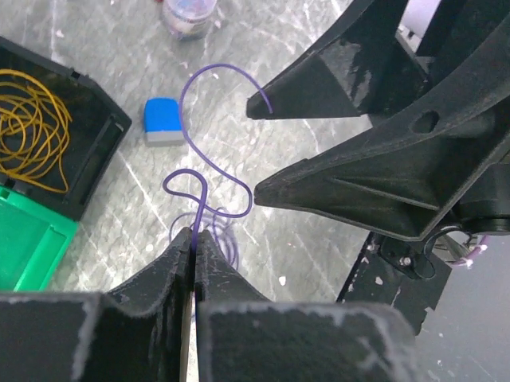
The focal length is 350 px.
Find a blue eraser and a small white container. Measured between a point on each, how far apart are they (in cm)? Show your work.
Blue eraser: pixel (160, 113), depth ≈ 38.4 cm
Small white container: pixel (190, 24), depth ≈ 39.7 cm
Difference in the image plane ≈ 11.2 cm
Depth difference = 39.7 − 38.4 = 1.3 cm
Straight-line distance = √(difference in the image plane² + depth difference²) = √(11.2² + 1.3²) = 11.3 cm
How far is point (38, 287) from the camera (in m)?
0.31
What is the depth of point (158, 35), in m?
0.42
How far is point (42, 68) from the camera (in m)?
0.31
